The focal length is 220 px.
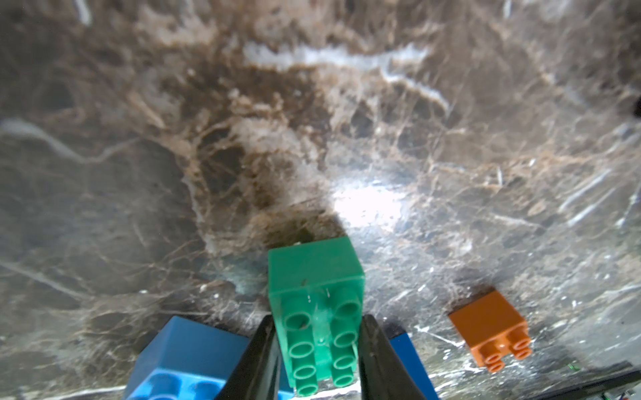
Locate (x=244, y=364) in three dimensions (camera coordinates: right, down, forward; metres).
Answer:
(-0.022, 0.046, 0.068)

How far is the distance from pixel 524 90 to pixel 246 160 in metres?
0.091

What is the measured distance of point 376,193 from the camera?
0.266 ft

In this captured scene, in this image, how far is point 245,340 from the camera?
10.6cm

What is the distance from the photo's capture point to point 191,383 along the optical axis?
0.274 feet

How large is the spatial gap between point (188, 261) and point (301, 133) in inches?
2.30

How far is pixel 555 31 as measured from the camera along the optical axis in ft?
0.212

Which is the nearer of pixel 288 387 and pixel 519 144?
pixel 519 144

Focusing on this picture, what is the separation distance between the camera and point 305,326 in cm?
7.3

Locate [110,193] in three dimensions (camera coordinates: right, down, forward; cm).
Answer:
(-5.9, -0.2, 6.3)

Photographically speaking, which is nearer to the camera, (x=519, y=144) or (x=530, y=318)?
(x=519, y=144)

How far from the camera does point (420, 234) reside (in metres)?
0.096

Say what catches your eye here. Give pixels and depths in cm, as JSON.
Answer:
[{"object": "green oblong lego brick", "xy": [315, 277], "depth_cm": 7.2}]

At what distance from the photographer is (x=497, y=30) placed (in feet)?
0.202

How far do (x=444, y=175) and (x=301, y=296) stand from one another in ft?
0.214

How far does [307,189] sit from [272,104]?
2.7 cm

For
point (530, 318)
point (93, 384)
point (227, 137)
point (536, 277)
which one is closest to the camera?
point (227, 137)

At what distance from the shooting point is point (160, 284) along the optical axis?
83 millimetres
